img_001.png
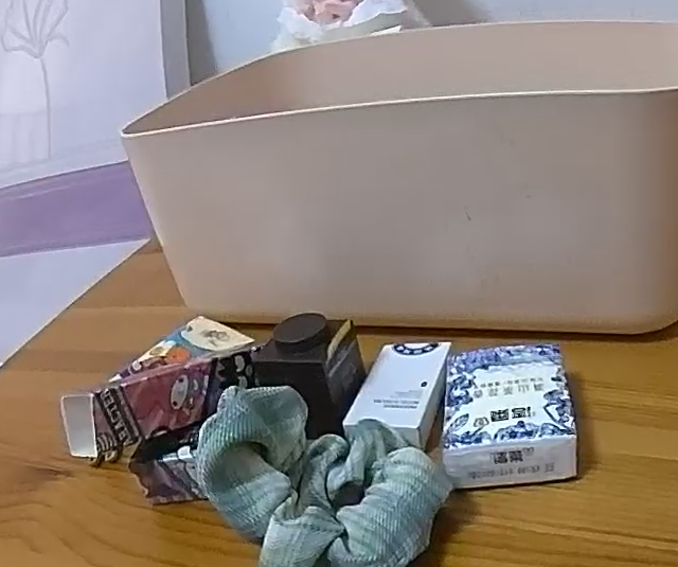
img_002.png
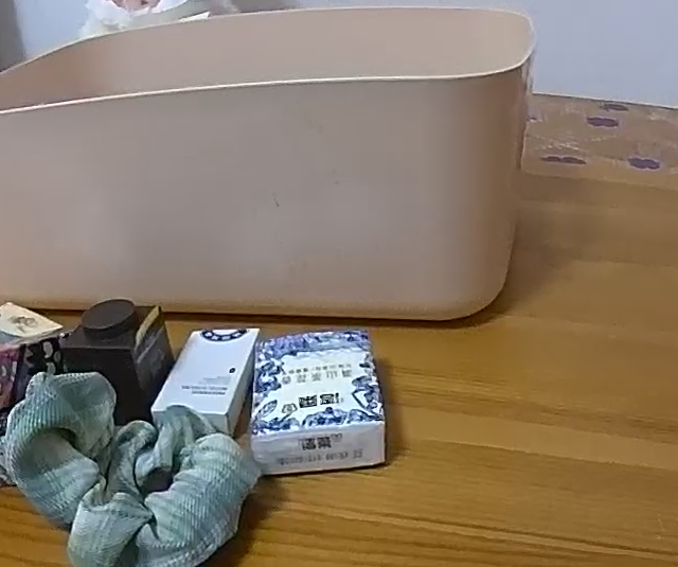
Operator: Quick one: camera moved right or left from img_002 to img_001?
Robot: left
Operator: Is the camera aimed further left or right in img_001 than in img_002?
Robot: left
